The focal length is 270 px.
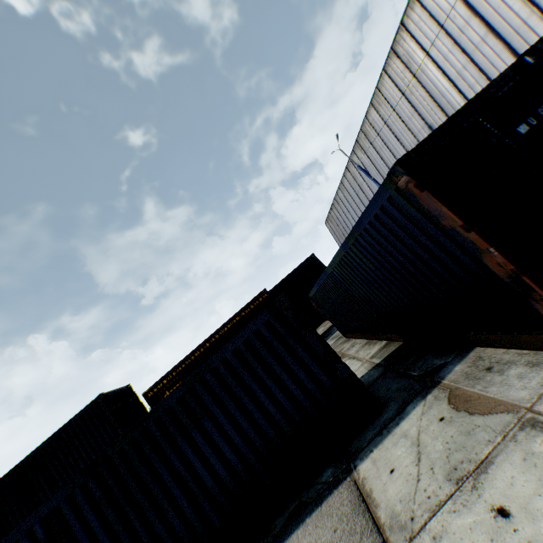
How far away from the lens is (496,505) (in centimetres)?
243

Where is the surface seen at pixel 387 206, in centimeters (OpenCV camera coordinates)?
(176, -99, 412)

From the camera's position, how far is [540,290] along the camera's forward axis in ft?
9.59

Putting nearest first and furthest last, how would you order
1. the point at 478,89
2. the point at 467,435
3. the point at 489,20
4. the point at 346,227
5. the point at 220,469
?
the point at 467,435, the point at 220,469, the point at 489,20, the point at 478,89, the point at 346,227

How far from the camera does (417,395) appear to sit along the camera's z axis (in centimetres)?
483

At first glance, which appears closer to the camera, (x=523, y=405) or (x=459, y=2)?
(x=523, y=405)

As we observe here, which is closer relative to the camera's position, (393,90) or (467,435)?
(467,435)

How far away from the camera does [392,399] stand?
17.7 ft

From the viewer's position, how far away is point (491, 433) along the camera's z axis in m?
3.08

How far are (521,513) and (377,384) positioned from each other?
4.37 m

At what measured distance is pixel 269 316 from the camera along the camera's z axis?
5.87 metres

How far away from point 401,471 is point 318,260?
851 inches

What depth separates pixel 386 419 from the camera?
4945 mm

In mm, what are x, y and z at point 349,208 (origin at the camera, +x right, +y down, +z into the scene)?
(10072, -8112, 34844)

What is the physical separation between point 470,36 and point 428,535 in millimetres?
19779

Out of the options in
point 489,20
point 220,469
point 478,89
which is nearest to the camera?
point 220,469

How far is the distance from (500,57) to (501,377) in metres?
16.6

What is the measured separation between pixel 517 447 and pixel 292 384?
353 cm

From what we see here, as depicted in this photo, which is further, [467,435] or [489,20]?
[489,20]

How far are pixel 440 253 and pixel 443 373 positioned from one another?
7.72 feet

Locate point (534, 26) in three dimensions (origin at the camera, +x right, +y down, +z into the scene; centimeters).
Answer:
(1088, -1014, 1125)

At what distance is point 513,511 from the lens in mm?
2297

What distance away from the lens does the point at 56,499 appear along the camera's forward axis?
525 cm
